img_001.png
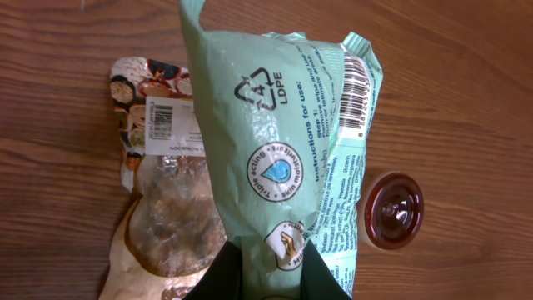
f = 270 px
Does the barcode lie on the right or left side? Right.
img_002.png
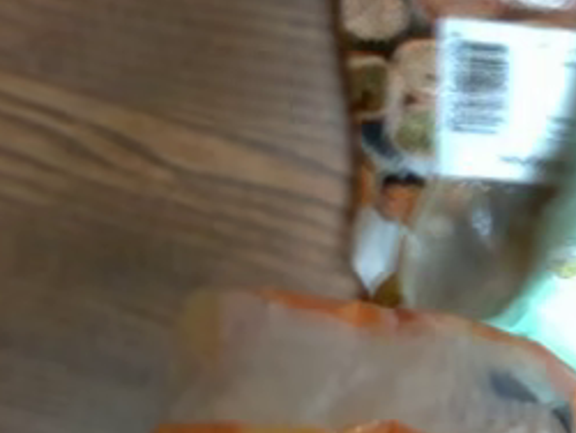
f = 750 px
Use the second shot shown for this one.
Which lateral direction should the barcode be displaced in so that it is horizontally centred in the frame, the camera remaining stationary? Left.
